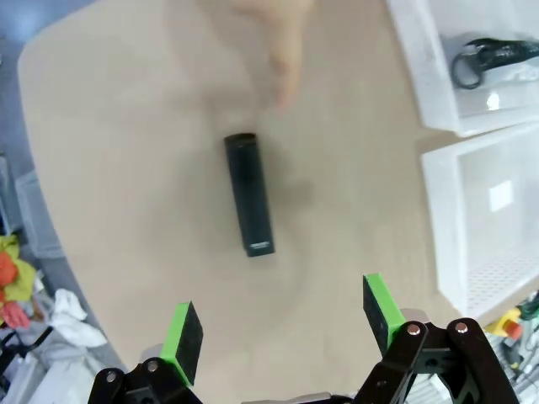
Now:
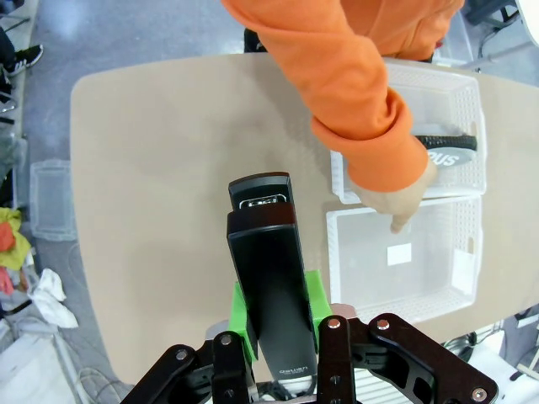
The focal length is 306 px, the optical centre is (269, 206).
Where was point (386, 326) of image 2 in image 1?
on the gripper
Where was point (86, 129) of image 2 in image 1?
[45, 106]
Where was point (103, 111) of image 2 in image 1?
[64, 73]
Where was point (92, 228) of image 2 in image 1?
[85, 249]
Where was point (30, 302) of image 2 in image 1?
[51, 329]
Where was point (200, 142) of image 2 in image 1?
[223, 81]
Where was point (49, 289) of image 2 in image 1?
[67, 310]
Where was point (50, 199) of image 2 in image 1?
[45, 212]
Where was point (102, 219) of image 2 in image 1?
[96, 232]
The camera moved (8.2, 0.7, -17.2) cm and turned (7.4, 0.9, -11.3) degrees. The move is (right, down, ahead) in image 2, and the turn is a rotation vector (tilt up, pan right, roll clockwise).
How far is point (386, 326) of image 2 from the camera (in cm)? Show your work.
In image 1: it moves with the camera, so can't triangulate
Estimated depth: about 9.9 cm
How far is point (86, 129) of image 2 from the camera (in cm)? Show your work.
In image 1: (45, 106)
Lens distortion: too large to triangulate
Estimated depth: about 44.7 cm
